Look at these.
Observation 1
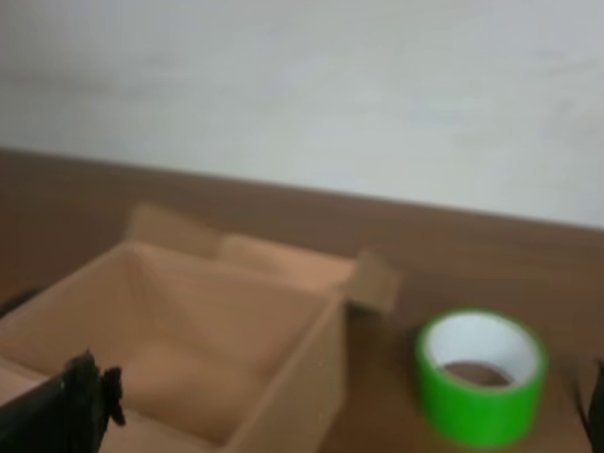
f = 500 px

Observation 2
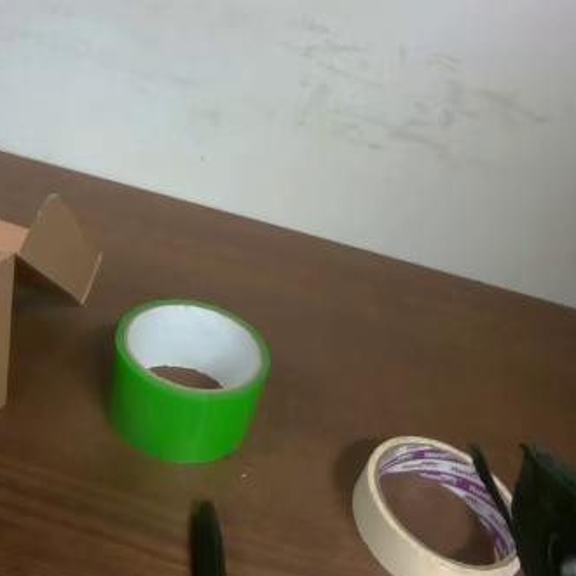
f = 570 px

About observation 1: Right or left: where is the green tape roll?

right

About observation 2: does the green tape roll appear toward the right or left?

left

